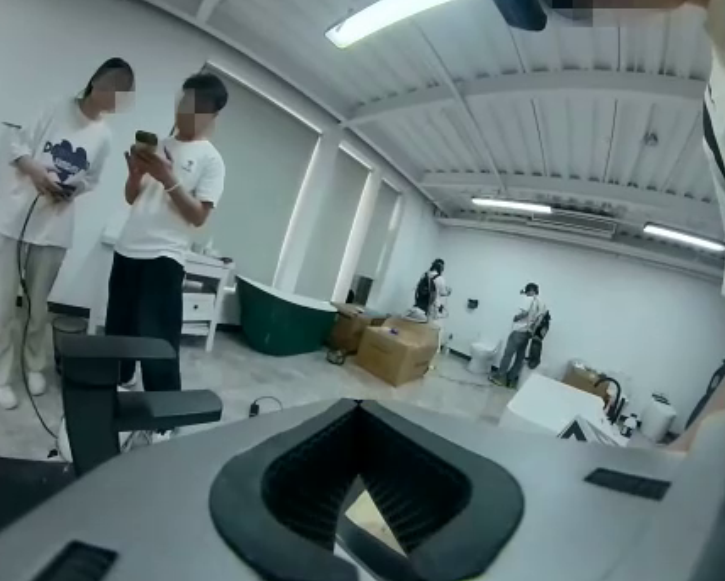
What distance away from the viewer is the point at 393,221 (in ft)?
14.374

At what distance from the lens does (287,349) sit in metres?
2.568

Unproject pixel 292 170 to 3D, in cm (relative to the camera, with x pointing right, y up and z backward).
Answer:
(-83.5, 142.1, -276.1)

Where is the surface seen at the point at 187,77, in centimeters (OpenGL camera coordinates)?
(-164.4, 196.4, -162.2)

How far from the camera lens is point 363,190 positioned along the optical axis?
3656 mm

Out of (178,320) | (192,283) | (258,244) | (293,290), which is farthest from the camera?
(293,290)

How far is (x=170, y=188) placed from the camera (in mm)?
830

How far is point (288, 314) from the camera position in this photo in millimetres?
2409

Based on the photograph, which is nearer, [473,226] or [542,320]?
[542,320]

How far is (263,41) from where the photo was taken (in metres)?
1.699

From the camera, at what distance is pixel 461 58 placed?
4.975ft

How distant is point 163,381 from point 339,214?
295.6 centimetres

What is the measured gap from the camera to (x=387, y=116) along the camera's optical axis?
2395 millimetres

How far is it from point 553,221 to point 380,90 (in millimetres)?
3355

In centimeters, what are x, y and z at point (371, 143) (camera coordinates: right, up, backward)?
(12.8, 196.5, -307.5)

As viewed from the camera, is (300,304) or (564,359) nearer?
(300,304)

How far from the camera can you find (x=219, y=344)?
222.6 cm

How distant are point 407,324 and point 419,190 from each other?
269.4cm

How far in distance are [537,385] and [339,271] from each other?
287.7 centimetres

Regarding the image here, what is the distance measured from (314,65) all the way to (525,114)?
2175 millimetres

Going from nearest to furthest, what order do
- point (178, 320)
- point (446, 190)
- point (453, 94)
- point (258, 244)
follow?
point (178, 320)
point (453, 94)
point (258, 244)
point (446, 190)

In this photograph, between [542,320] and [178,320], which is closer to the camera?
[178,320]

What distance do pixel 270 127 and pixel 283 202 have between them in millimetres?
869
